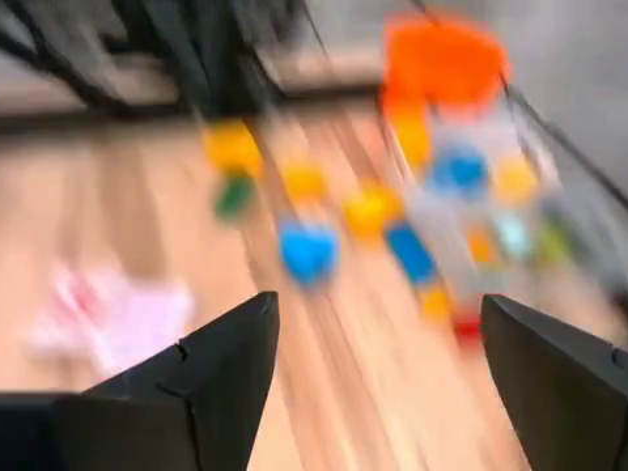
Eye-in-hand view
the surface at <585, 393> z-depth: 6 centimeters
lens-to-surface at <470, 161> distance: 59 centimeters
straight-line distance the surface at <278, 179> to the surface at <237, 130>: 11 centimeters
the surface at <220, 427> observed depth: 7 centimeters
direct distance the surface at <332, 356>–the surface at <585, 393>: 38 centimeters
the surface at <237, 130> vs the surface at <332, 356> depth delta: 21 centimeters
